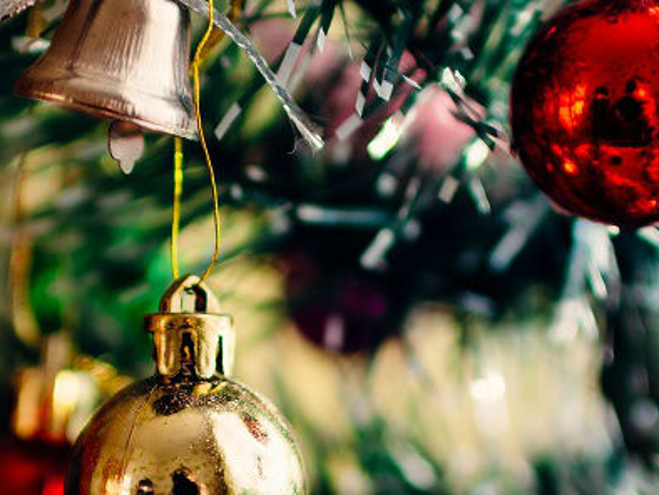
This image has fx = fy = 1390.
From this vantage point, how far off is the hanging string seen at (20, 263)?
23.9 centimetres.

